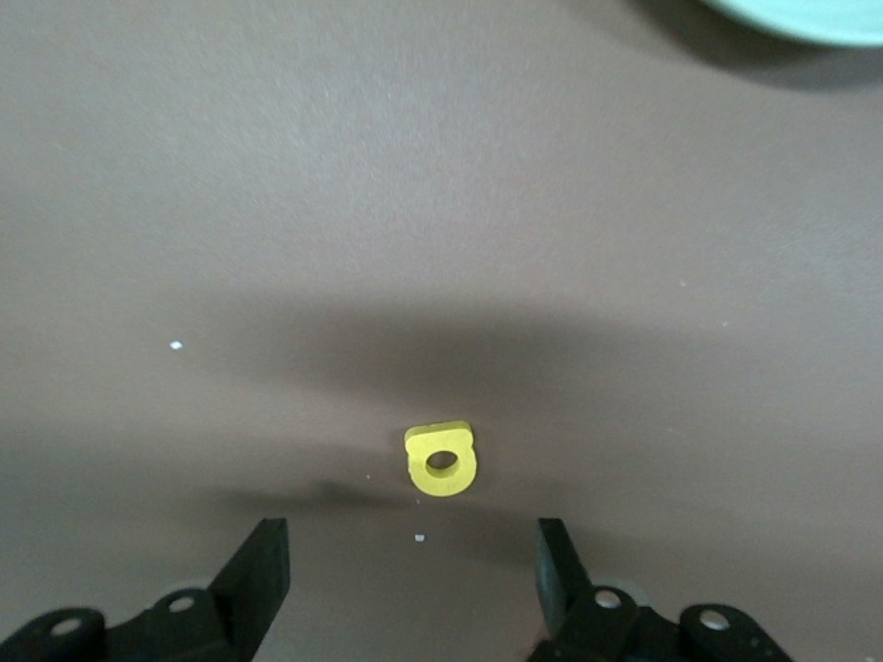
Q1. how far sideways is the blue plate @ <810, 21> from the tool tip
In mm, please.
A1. 115 right

